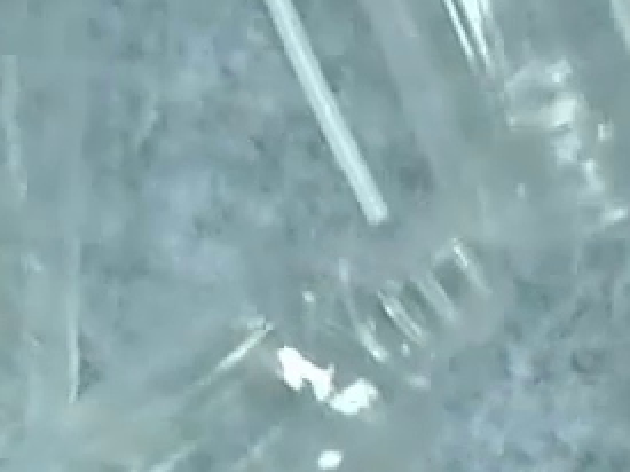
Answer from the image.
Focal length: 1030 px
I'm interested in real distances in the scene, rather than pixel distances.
- What is the Euclidean distance between the point at (569,422) and the point at (266,79)? No need to be exact. Reply in plain English.
- The distance is about 8 cm.
- Tell me the distance from the camera to the point at (266,95). No need to be exact. Reply in plain English.
- Roughly 16 cm.
- depth from camera for the point at (569,422)
No need to be exact. Reply in plain English.
- It's about 18 cm away.
- How distant is the point at (237,223) from the point at (266,95)? No need to be exact. Reply in plain English.
- Straight line: 2 cm.
- Find the distance between the point at (266,79) and the camera. No need to be exact. Reply in plain English.
- About 16 cm.
